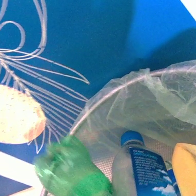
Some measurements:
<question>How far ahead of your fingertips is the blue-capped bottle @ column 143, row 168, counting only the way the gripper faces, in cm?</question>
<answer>7.2cm</answer>
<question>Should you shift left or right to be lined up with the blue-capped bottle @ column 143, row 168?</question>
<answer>Right</answer>
